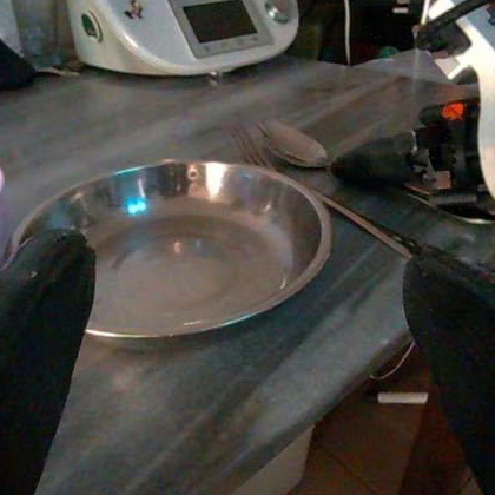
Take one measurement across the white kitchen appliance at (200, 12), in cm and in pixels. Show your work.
Real span ≈ 29.4 cm
Opposite edges: (68, 12), (297, 12)
Span in pixels = 297 - 68 = 229 px
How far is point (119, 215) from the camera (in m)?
0.283
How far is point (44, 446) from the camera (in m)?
0.076
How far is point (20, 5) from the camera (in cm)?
64.2
